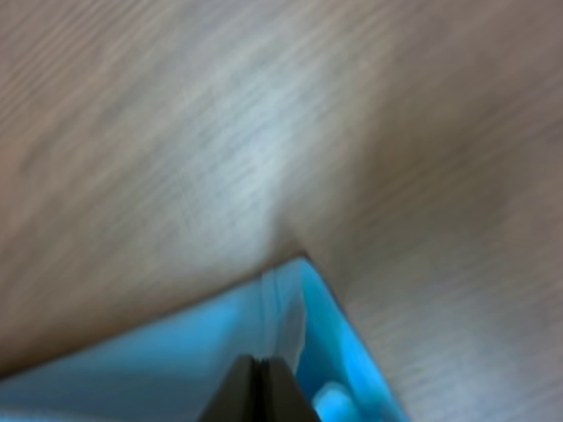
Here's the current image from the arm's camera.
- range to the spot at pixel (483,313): 16.5 centimeters
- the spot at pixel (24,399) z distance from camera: 19.5 centimeters
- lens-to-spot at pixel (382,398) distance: 17.6 centimeters
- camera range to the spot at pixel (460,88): 15.2 centimeters
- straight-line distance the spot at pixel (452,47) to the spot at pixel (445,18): 1.0 centimeters
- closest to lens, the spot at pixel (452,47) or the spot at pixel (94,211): The spot at pixel (452,47)
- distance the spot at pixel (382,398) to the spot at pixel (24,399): 16.3 centimeters
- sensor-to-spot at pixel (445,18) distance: 14.8 centimeters
